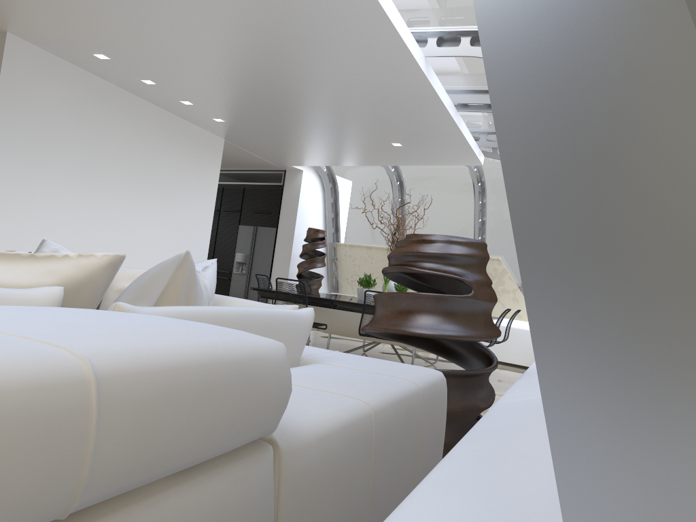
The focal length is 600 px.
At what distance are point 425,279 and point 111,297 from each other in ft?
5.54

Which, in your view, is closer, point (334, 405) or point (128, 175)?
point (334, 405)

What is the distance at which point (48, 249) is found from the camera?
2.17m

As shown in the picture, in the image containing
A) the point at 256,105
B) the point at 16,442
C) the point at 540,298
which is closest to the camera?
the point at 540,298

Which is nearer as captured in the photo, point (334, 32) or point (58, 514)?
point (58, 514)

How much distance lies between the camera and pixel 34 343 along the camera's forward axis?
1.98 feet

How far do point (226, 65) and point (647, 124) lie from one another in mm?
5955

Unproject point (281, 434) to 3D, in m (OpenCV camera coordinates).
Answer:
(-0.12, 0.30, 1.05)

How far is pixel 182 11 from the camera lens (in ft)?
15.6

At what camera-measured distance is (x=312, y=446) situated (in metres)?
1.12

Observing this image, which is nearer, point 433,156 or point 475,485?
point 475,485

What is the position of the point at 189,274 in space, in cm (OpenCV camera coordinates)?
(-39, 3, 151)

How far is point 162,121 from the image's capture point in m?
7.98

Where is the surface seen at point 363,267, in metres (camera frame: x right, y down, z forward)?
(0.31, 0.12, 11.64)

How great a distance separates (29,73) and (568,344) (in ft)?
22.5

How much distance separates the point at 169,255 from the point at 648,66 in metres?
8.46

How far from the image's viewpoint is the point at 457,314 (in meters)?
2.67

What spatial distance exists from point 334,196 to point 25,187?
21.1ft

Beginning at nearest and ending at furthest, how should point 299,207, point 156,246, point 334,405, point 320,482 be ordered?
point 320,482
point 334,405
point 156,246
point 299,207

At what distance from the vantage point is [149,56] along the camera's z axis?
234 inches

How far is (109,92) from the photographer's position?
278 inches

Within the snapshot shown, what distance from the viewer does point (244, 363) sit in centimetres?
85

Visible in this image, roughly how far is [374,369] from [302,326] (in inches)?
11.7
